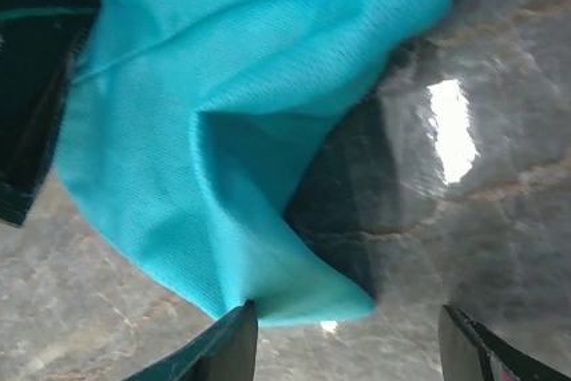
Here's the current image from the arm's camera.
1. What's the spacing between the jaw tips and the fabric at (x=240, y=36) (centimeters)? Format: JSON
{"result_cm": 8.5}
